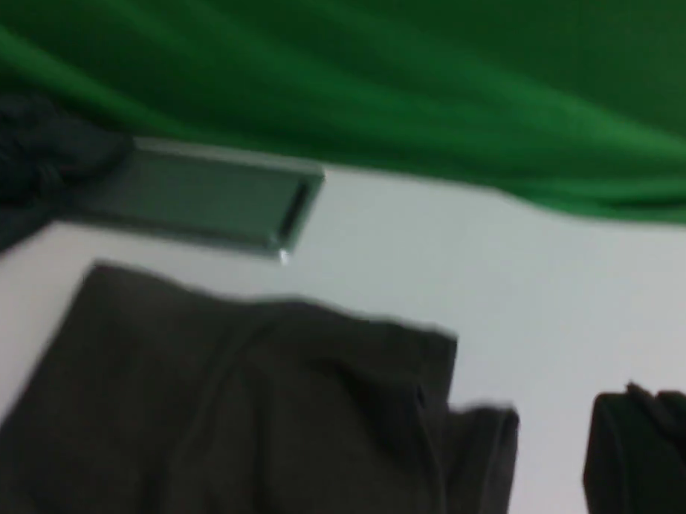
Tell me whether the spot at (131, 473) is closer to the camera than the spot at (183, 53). yes
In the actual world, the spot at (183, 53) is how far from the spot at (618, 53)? 375 mm
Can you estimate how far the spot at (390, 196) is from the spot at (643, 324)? 249 mm
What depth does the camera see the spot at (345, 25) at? 553 mm
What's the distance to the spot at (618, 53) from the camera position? 500 mm
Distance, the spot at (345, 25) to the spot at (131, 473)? 372 mm
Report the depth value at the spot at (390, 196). 634 mm
